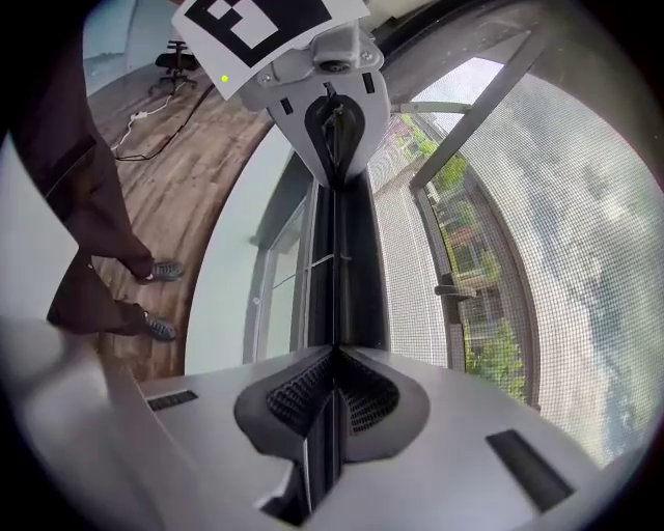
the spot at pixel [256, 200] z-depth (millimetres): 1044
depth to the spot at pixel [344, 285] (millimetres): 124
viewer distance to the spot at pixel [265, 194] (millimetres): 1096
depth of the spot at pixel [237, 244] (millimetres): 886
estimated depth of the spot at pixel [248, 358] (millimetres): 752
